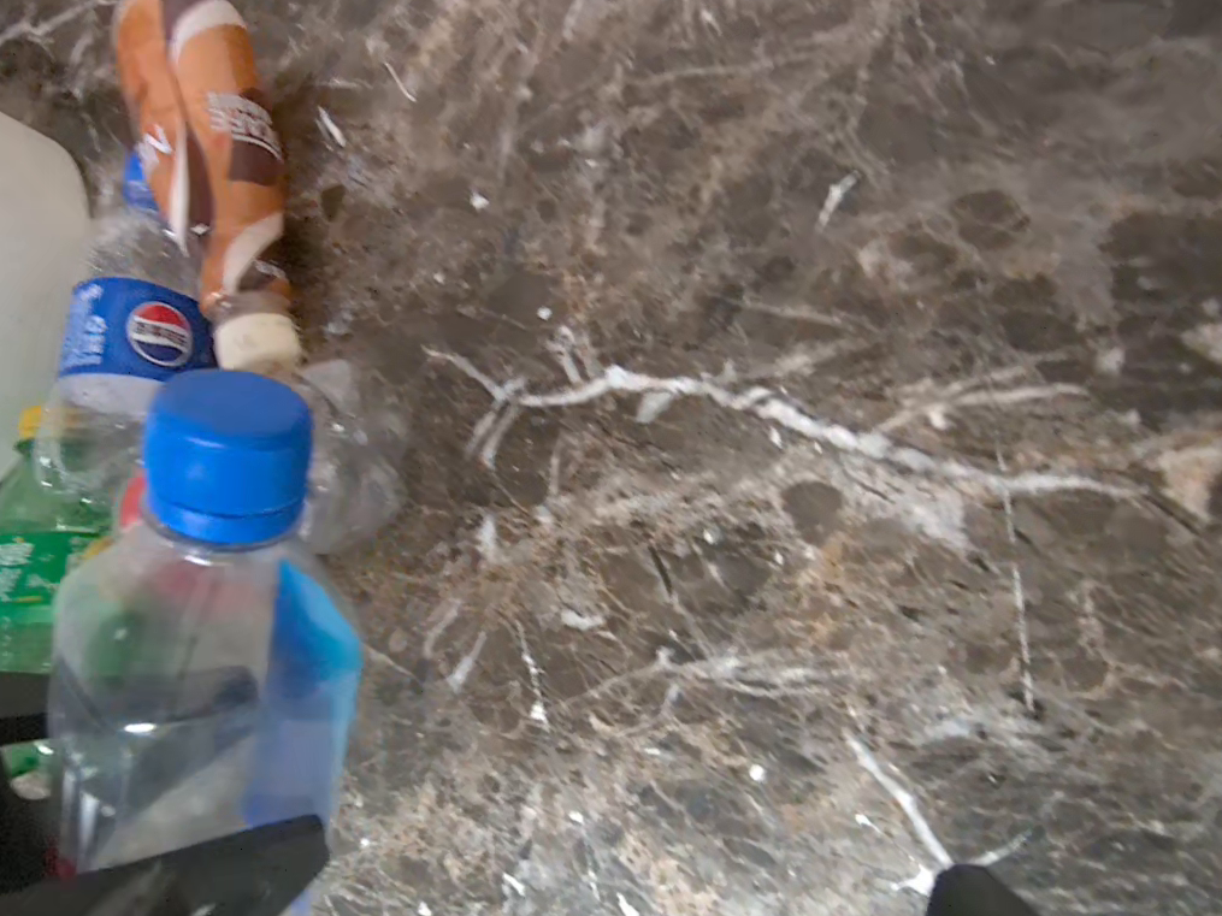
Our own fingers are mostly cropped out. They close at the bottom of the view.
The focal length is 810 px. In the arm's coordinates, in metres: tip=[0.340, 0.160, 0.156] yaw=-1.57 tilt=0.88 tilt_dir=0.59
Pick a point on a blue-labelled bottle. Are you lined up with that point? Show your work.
Blue-labelled bottle: pixel (204, 686)
Going straight down, the gripper lands at: (854, 766)
Gap right in the picture ~ -0.092 m
Gap up in the picture ~ 0.022 m
Picture right, in the arm's axes = (cos(yaw), sin(yaw)) = (cos(-1.57), sin(-1.57)) = (0.001, -1.000)
Picture up, in the arm's axes = (-sin(yaw), cos(yaw)) = (1.000, 0.001)
Move = gap right * picture right + gap up * picture up = -0.092 * (0.001, -1.000) + 0.022 * (1.000, 0.001) = (0.022, 0.092) m
Target = tip + move = (0.340, 0.160) + (0.022, 0.092) = (0.362, 0.252) m
Distance to move = sqrt(0.022**2 + 0.092**2) = 0.095 m
Lined up (within 0.02 m)? 0.095 >= 0.02, so no
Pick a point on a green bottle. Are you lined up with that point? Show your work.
Green bottle: pixel (43, 526)
Going straight down, the gripper lands at: (854, 766)
Gap right in the picture ~ -0.330 m
Gap up in the picture ~ 0.080 m
Picture right, in the arm's axes = (cos(yaw), sin(yaw)) = (cos(-1.57), sin(-1.57)) = (0.001, -1.000)
Picture up, in the arm's axes = (-sin(yaw), cos(yaw)) = (1.000, 0.001)
Move = gap right * picture right + gap up * picture up = -0.330 * (0.001, -1.000) + 0.080 * (1.000, 0.001) = (0.080, 0.330) m
Target = tip + move = (0.340, 0.160) + (0.080, 0.330) = (0.420, 0.490) m
Distance to move = sqrt(0.080**2 + 0.330**2) = 0.340 m
Lined up (within 0.02 m)? 0.340 >= 0.02, so no
